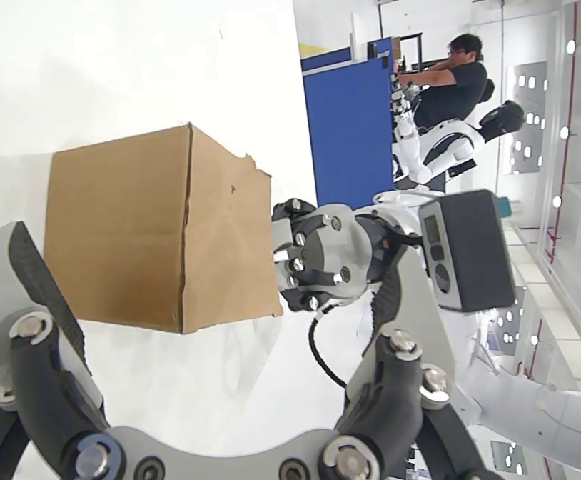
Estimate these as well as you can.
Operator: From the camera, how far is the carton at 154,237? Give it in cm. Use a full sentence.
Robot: The camera sees the carton at 154,237 at a depth of 12.4 cm.
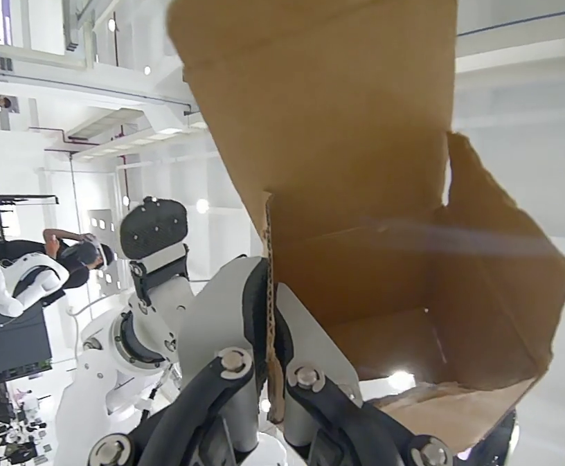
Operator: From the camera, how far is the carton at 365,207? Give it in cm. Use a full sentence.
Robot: The camera sees the carton at 365,207 at a depth of 14.9 cm.
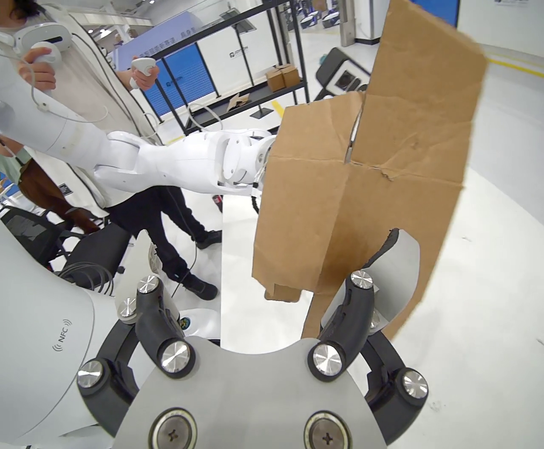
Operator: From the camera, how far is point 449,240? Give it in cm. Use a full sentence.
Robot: The camera sees point 449,240 at a depth of 33.4 cm.
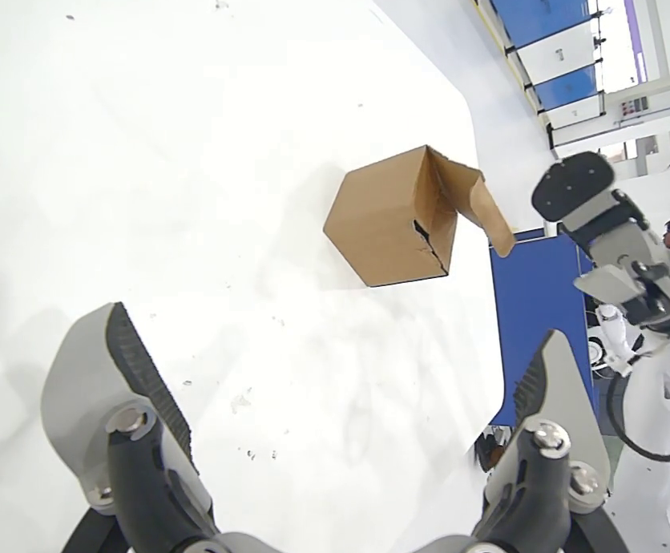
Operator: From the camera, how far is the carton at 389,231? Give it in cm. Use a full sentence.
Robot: The camera sees the carton at 389,231 at a depth of 30.8 cm.
